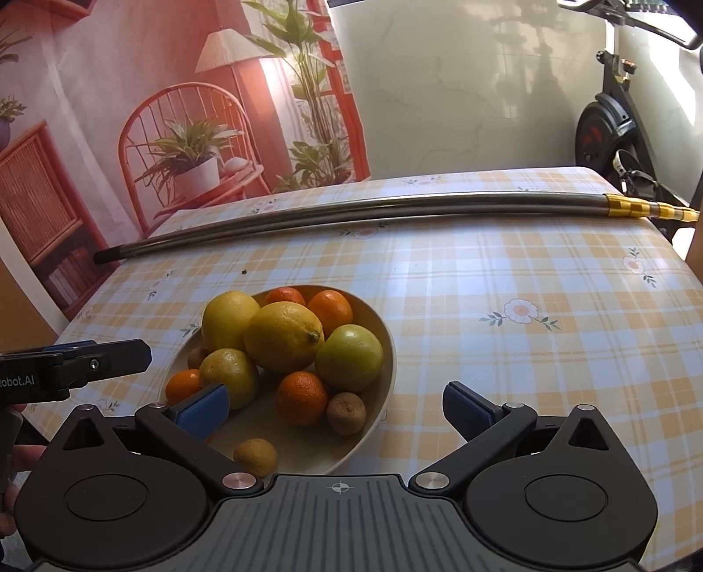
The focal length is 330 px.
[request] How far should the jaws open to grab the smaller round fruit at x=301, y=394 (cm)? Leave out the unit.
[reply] 3.4
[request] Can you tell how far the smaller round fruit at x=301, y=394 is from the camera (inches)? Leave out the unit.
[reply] 8.1
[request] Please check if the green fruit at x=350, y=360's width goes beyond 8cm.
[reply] No.
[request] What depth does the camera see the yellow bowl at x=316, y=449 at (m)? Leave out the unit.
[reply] 0.204
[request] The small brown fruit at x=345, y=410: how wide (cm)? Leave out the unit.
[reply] 2.4
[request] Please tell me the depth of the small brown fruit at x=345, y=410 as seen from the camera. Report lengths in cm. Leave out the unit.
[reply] 20.1
